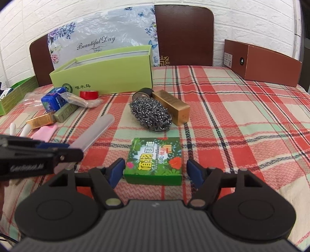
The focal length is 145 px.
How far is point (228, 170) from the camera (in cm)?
15.1
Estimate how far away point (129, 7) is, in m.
0.388
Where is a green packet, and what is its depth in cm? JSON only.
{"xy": [154, 161], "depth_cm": 13.4}
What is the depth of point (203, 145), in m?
0.190
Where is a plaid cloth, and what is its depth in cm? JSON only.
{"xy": [242, 116], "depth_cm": 23.5}
